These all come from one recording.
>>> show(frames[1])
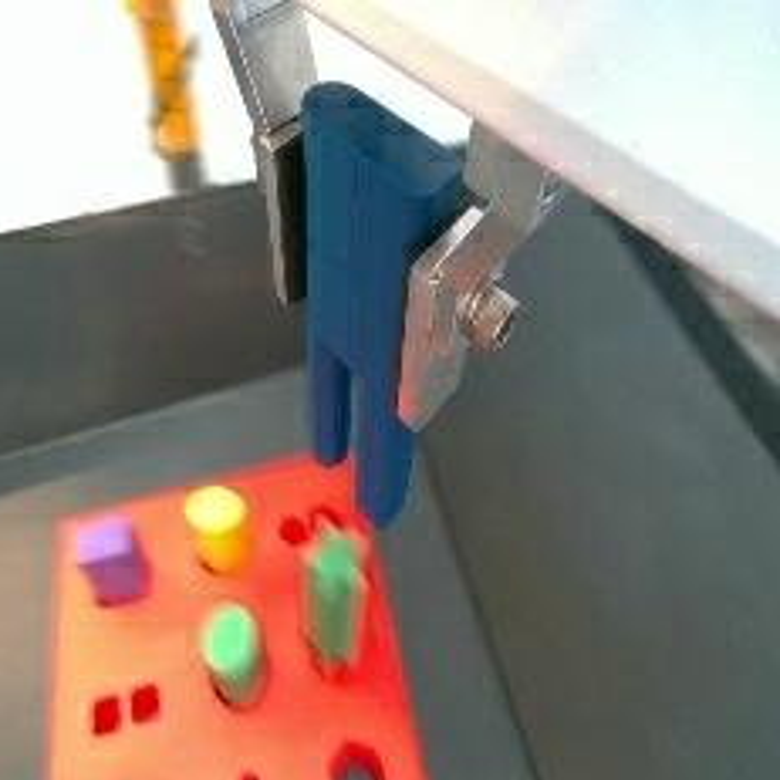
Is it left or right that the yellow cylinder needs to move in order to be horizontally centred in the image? Right
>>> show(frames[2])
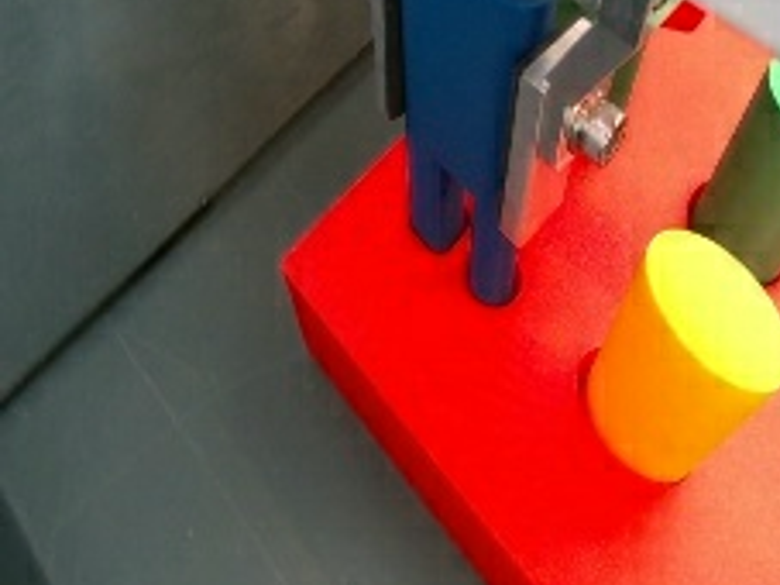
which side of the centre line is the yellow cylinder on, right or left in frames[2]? Right
